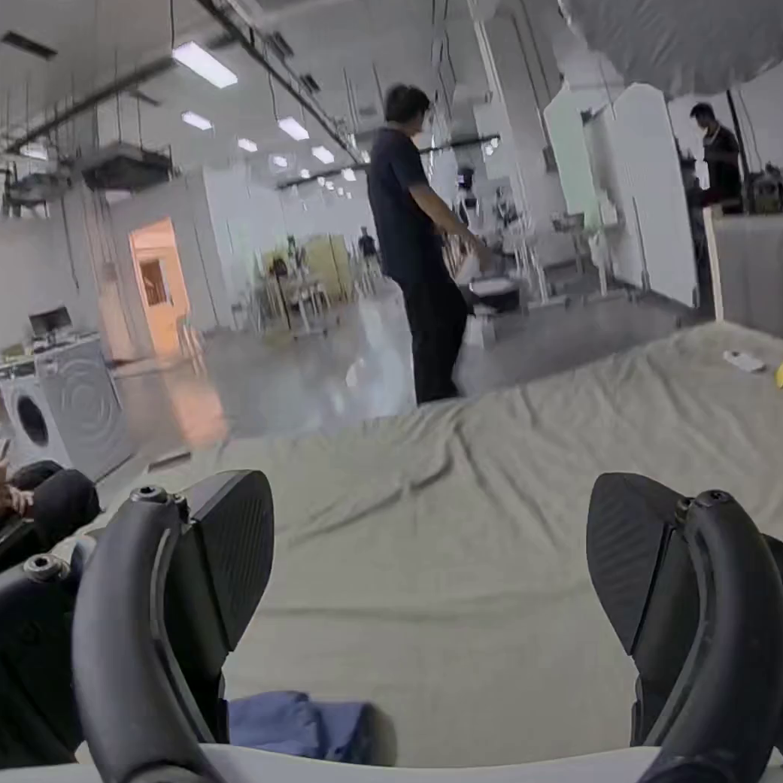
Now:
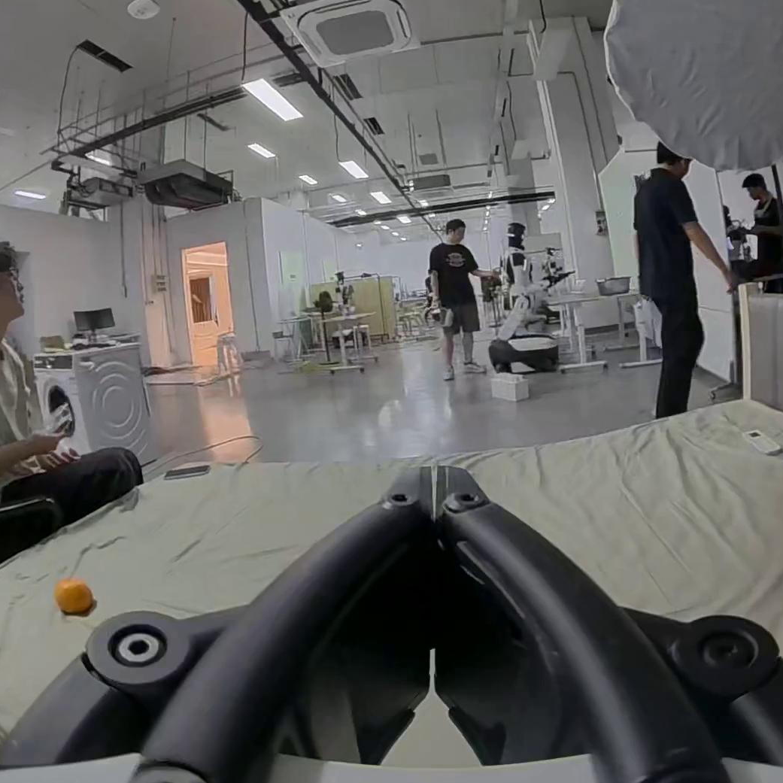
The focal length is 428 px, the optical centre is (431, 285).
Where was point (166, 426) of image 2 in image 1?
[138, 418]
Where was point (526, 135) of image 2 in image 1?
[466, 78]
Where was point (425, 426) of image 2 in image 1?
[393, 380]
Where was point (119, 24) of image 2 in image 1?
[42, 10]
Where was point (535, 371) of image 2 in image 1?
[498, 312]
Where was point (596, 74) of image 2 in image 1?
[537, 12]
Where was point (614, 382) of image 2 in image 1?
[578, 316]
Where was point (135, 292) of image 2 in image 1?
[87, 286]
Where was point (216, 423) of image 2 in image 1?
[187, 407]
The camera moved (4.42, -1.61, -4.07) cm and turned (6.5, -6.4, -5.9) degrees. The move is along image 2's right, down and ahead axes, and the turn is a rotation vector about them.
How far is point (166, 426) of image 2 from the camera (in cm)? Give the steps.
Match in image 1: (138, 418)
Lens distortion: too large to triangulate
Depth by eye ≈ 351.9 cm
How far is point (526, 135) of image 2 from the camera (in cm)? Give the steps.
Match in image 1: (466, 78)
Lens distortion: too large to triangulate
Depth by eye ≈ 777.5 cm
